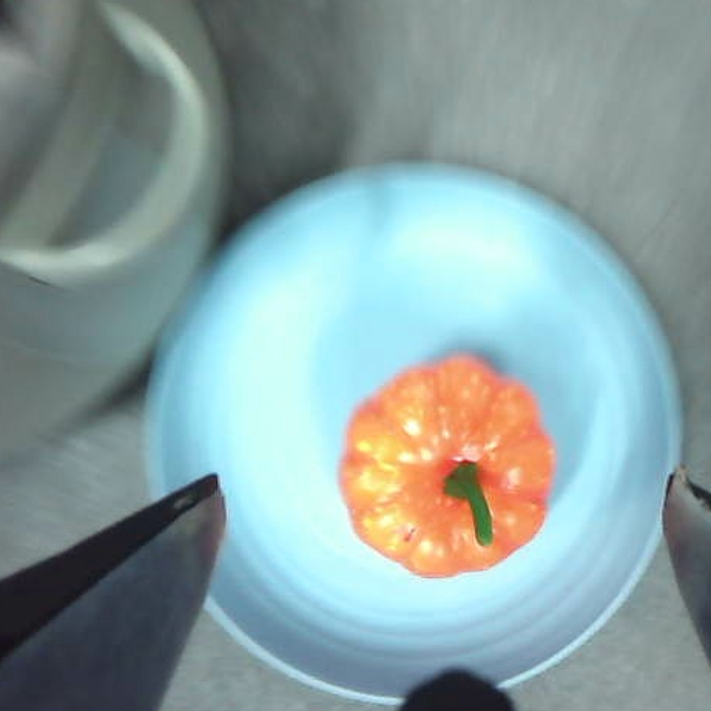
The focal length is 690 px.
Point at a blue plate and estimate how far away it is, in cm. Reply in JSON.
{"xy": [383, 269], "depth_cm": 29.6}
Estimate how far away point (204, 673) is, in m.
0.277
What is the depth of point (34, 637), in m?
0.077
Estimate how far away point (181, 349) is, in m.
0.272
